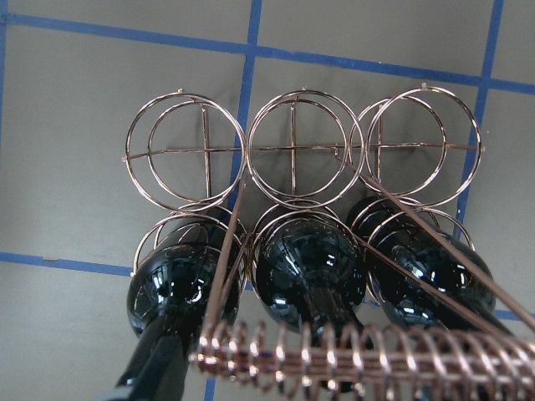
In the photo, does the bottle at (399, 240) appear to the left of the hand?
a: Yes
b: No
b
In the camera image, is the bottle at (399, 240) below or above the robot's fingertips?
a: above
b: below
a
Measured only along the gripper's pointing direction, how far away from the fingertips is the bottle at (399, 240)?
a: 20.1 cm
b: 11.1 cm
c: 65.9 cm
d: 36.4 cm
b
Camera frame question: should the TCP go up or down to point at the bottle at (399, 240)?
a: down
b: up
b
